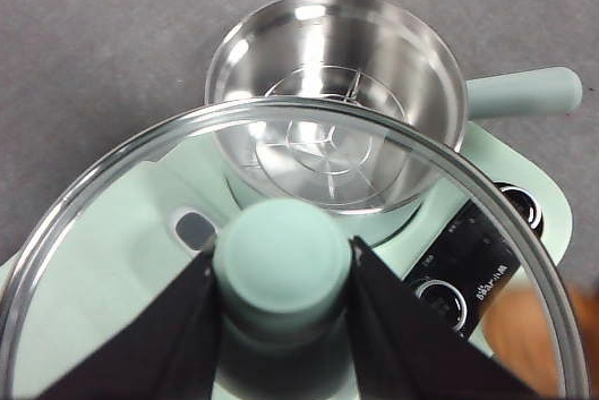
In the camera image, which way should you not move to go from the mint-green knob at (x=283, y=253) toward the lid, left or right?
Right

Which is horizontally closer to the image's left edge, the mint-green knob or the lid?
The lid

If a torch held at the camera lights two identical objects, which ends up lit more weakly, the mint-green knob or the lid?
The lid

